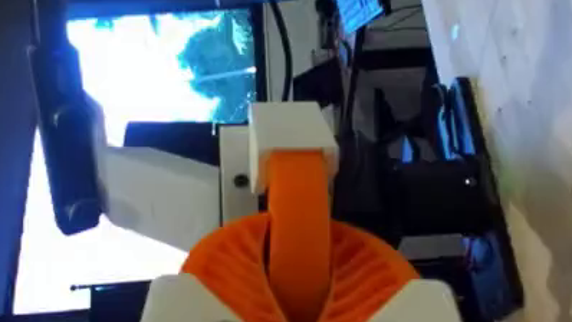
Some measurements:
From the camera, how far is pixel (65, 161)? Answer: Pixel (65, 161) sits about 12.3 inches away.
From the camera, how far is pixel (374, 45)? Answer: Pixel (374, 45) sits about 66.7 inches away.
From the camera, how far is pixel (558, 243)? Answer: Pixel (558, 243) sits about 11.9 inches away.
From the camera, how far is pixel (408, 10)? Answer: Pixel (408, 10) sits about 69.4 inches away.
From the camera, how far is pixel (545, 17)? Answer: Pixel (545, 17) sits about 11.8 inches away.
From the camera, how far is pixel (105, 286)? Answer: Pixel (105, 286) sits about 56.5 inches away.
